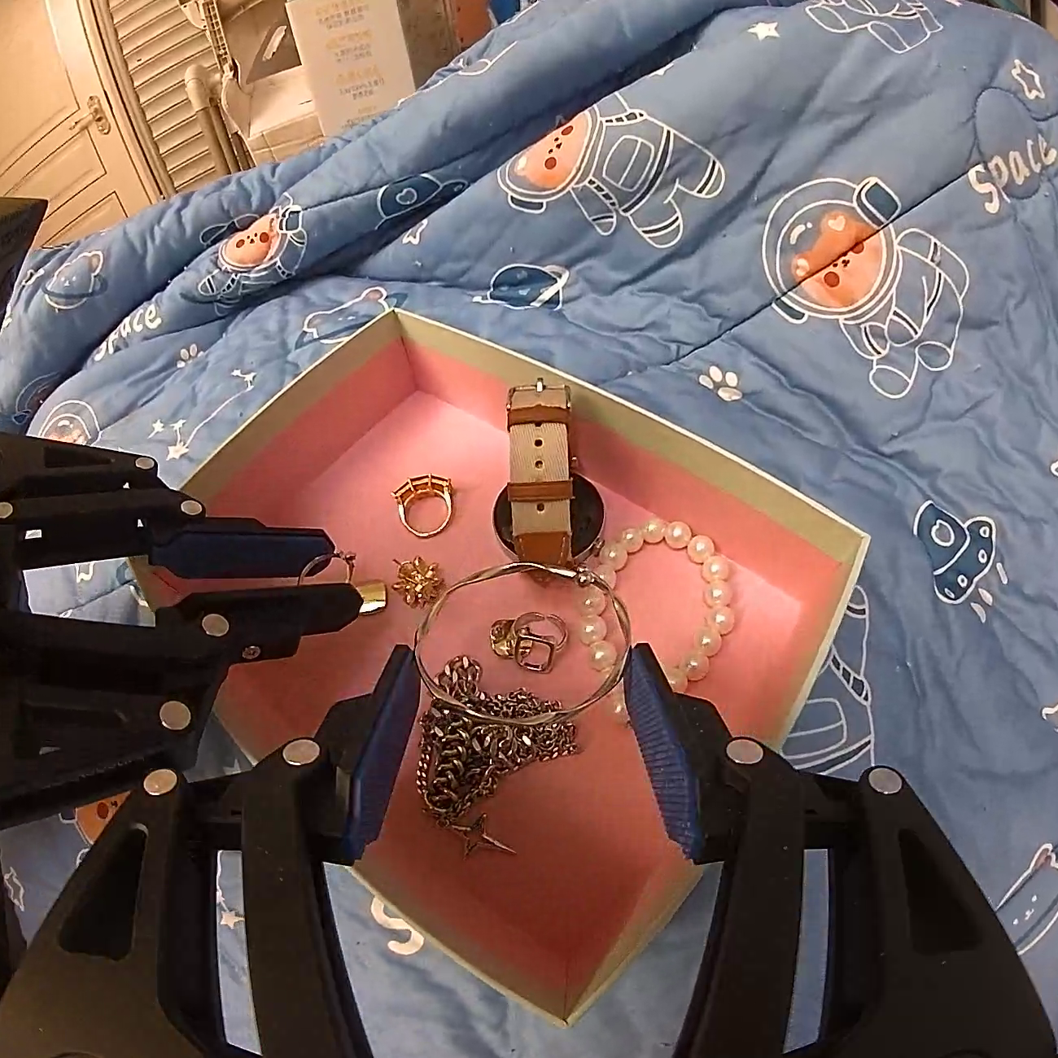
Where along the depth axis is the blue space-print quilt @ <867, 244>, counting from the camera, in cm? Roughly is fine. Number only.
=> 15
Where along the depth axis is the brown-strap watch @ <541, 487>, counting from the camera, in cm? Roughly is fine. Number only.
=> 14
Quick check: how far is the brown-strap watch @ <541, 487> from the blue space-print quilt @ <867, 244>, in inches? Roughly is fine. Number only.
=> 7
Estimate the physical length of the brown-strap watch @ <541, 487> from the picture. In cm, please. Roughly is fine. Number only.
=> 6
